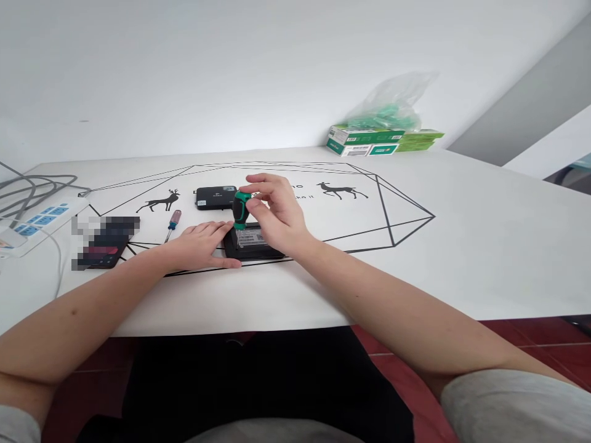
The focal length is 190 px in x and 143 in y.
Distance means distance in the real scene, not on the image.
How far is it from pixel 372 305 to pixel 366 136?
73.2 cm

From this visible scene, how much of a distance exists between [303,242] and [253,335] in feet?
2.007

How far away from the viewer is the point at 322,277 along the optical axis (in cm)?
28.3

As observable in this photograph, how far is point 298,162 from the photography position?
2.307ft

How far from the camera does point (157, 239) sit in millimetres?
323

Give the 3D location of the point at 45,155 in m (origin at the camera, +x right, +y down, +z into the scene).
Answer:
(-0.926, -0.350, 0.445)

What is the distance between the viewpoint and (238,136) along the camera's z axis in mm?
1010

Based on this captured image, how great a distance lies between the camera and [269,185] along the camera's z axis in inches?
9.23

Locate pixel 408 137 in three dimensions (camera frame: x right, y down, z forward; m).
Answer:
(0.350, -0.381, 0.869)

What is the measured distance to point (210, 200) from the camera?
1.417ft

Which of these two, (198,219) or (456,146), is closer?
(198,219)

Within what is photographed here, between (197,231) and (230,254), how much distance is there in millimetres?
83

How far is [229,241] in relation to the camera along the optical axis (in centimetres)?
34.5

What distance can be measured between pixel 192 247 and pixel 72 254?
0.820 feet

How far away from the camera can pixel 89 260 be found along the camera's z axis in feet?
0.784

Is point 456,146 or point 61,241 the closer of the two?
point 61,241

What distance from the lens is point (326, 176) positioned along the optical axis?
0.683m

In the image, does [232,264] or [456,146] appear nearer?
[232,264]

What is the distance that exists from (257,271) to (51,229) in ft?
1.493

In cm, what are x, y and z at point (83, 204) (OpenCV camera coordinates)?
(-53.5, -6.2, 34.5)

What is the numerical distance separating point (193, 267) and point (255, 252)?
115mm
